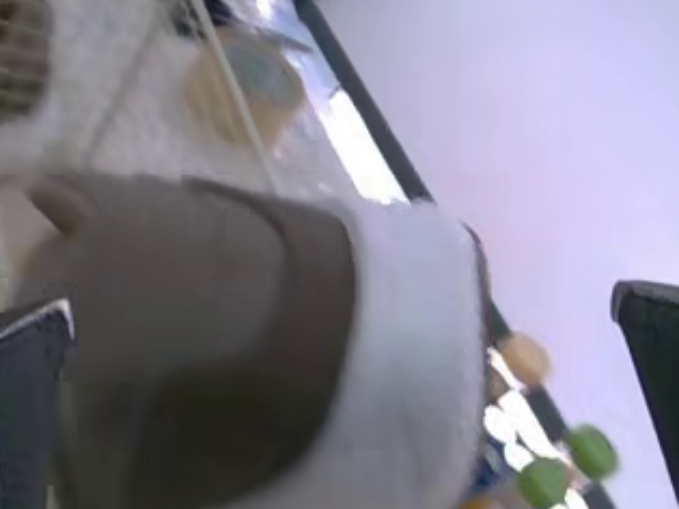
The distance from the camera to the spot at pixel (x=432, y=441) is 17.6 centimeters.
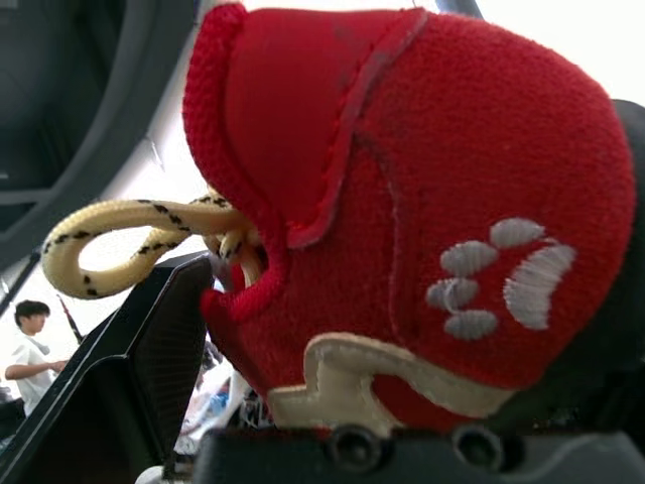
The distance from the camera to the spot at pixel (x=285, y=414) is 8.1 centimeters.
